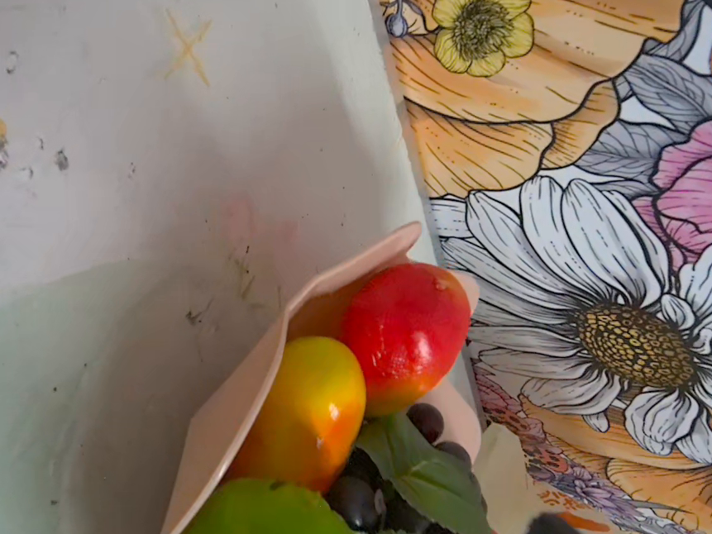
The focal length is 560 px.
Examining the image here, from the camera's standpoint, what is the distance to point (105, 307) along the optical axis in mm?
173

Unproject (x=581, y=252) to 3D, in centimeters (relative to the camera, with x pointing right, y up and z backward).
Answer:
(15.6, 1.2, -43.6)

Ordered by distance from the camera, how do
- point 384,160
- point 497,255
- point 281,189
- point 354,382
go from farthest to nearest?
point 497,255 → point 384,160 → point 281,189 → point 354,382

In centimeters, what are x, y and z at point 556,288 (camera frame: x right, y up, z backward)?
(15.3, -1.4, -48.1)

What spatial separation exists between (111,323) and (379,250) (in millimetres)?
97

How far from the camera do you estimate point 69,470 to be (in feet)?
0.561

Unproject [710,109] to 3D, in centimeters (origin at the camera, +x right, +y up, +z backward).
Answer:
(17.8, 7.7, -32.1)

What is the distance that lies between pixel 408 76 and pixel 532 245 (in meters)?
0.161

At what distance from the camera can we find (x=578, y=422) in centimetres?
63.6

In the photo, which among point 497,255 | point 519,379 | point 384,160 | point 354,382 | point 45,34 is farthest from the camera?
point 519,379

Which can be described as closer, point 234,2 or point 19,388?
point 19,388

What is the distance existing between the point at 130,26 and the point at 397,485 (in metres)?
0.171

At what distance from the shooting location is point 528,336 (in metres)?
0.548

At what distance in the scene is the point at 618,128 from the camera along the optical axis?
13.73 inches

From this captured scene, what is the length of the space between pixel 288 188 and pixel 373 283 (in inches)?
2.49

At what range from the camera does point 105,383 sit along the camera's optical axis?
0.585 feet

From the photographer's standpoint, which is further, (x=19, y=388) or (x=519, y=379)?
(x=519, y=379)

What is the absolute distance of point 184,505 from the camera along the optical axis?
0.143 metres

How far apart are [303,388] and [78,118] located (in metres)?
0.108

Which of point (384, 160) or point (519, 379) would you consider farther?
point (519, 379)

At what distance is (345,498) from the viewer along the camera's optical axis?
0.198 metres

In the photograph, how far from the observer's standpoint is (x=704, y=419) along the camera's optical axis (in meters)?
0.533

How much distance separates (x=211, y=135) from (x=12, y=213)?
0.082m
